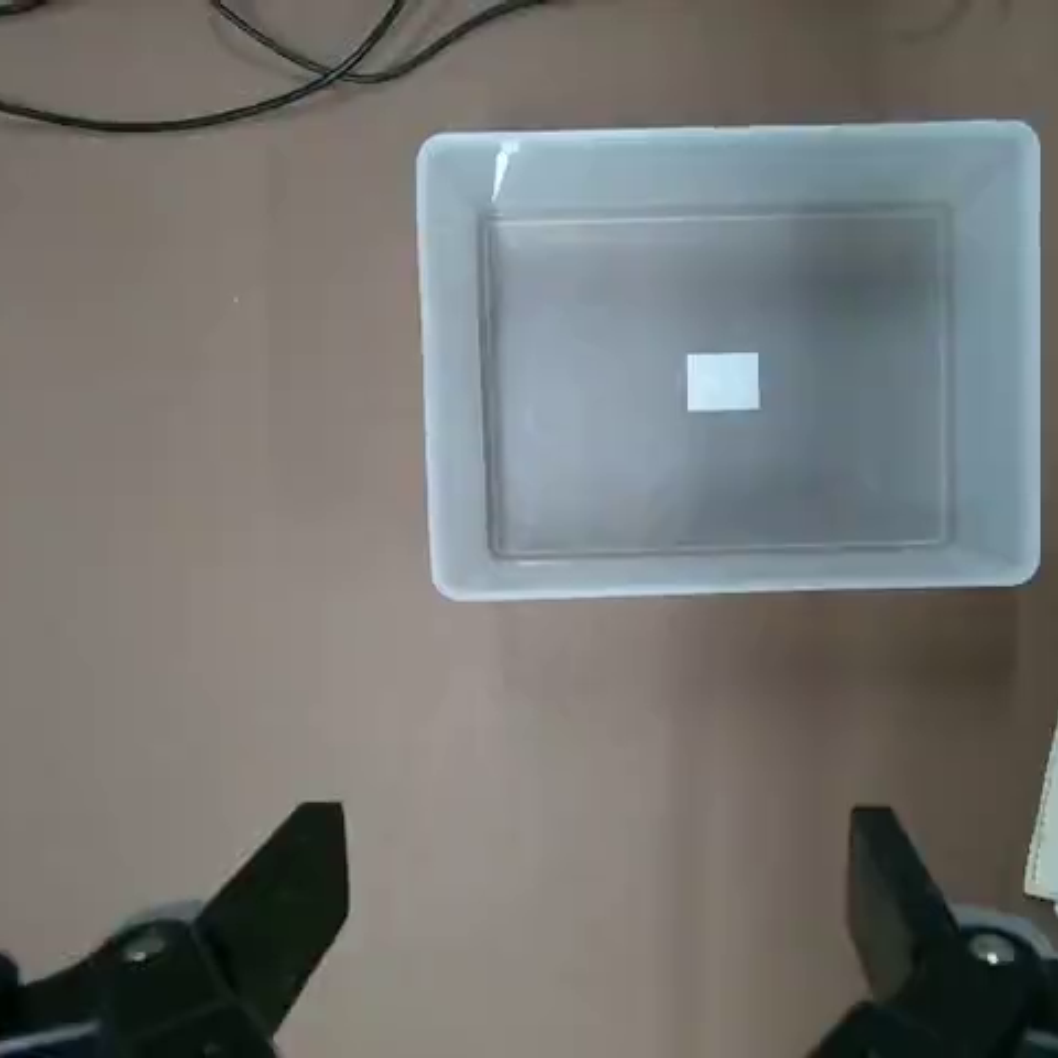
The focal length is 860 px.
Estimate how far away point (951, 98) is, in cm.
53.4
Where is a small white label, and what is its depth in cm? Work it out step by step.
Location: (724, 380)
Endpoints: (688, 382), (757, 382)
Span in pixels = 757 - 688 = 69 px
Real span ~ 4.4 cm
Distance = focal length * real span / span in pixels = 860 * 4.4 / 69 = 54.8 cm
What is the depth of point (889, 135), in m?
0.445
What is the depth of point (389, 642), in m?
0.556
